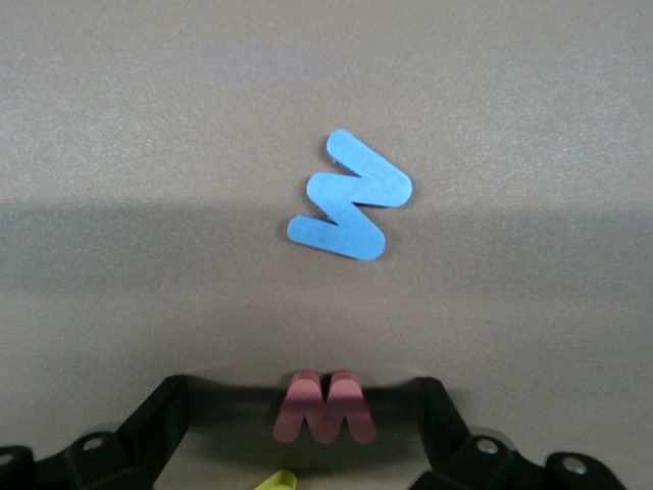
Find the depth of the point at [22, 262]. In cm, please. Format: JSON -> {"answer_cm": 13.7}
Say how far the point at [404, 26] is from the point at [275, 299]. In cm, please. Format: JSON -> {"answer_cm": 10.0}
How much distance separates the camera from the point at [275, 299]? In cm, please. Format: JSON -> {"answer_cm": 13.9}
What depth would a depth sensor at the camera report for the point at [528, 281]? In cm, please. Format: JSON -> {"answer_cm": 13.7}
How far is the point at [163, 82] from me, looking through this camera? In cm, please. Format: JSON -> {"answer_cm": 12.8}
What depth would a depth sensor at the camera report for the point at [355, 42]? In cm, please. Format: JSON -> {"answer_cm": 12.6}
what depth is the point at [404, 26] at
In cm, please. Format: JSON -> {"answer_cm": 12.6}
I want to know how far the point at [417, 181] is from the camera. In cm, please. Format: JSON -> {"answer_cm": 13.3}
